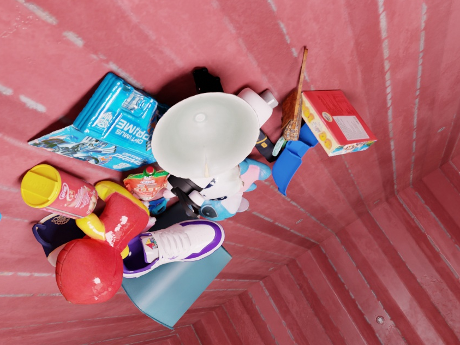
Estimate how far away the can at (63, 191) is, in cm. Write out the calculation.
Opposite edges: (21, 180), (96, 203)
Physical size ~ 12.6 cm
Size in the image = sqrt((96 - 21)**2 + (203 - 180)**2) = 78 px
Focal length ~ 500 px
Depth = focal length * physical size / size in the image = 500 * 12.6 / 78 = 80.8 cm
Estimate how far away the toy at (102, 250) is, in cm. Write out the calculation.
Opposite edges: (129, 192), (71, 303)
Physical size ~ 22.3 cm
Size in the image = sqrt((129 - 71)**2 + (303 - 192)**2) = 125 px
Depth = focal length * physical size / size in the image = 500 * 22.3 / 125 = 89.2 cm
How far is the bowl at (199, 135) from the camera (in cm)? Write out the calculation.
Opposite edges: (152, 134), (258, 134)
Physical size ~ 16.8 cm
Size in the image = 258 - 152 = 106 px
Depth = focal length * physical size / size in the image = 500 * 16.8 / 106 = 79.2 cm
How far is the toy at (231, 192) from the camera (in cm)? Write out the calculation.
Opposite edges: (198, 212), (270, 170)
Physical size ~ 19.1 cm
Size in the image = sqrt((270 - 198)**2 + (212 - 170)**2) = 83 px
Depth = focal length * physical size / size in the image = 500 * 19.1 / 83 = 115.1 cm
